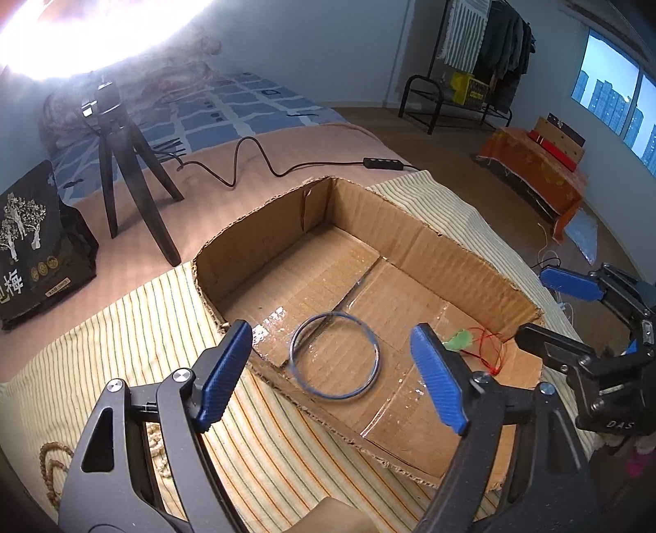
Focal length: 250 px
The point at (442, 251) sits 21 centimeters from the camera.
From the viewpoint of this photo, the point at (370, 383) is 18 centimeters away.
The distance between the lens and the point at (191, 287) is 21 centimeters.
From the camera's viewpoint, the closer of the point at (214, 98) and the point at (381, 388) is the point at (381, 388).
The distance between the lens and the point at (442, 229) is 30 centimeters.
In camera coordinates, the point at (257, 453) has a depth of 13 centimeters.
